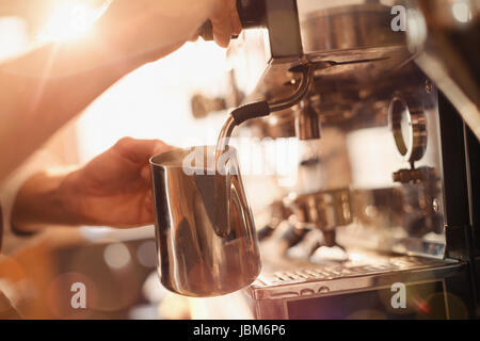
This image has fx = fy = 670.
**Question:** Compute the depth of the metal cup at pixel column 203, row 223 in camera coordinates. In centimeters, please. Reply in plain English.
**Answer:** The scene depth at the metal cup at pixel column 203, row 223 is 52.0 centimeters.

